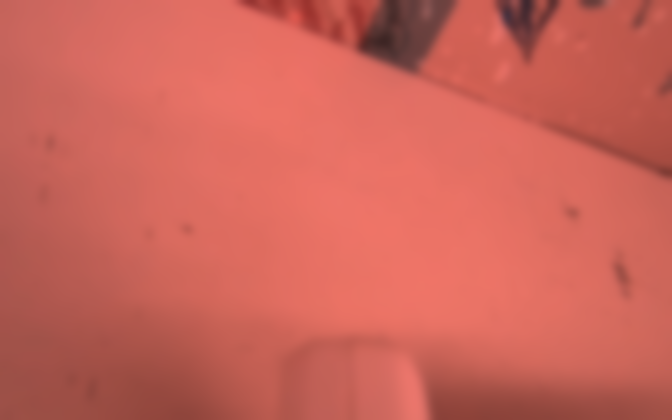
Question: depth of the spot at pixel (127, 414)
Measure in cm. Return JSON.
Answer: {"value_cm": 21.9}

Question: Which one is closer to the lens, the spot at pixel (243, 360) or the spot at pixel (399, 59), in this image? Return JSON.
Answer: {"value": "spot at pixel (243, 360)"}

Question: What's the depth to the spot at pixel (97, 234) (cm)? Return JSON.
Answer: {"value_cm": 26.4}

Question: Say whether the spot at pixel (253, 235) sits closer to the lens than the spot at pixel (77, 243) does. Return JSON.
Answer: {"value": false}

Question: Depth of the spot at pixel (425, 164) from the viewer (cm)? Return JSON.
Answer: {"value_cm": 45.2}

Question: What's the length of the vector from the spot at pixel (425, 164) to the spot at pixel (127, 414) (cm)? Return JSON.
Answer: {"value_cm": 34.0}

